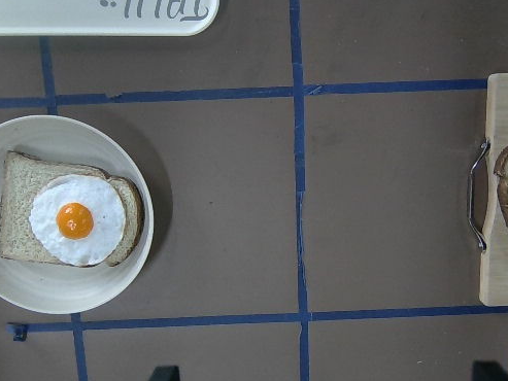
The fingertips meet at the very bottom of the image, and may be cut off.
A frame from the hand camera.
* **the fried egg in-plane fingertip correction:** Left 0.22 metres, up 0.02 metres.
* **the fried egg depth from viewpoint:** 0.46 metres.
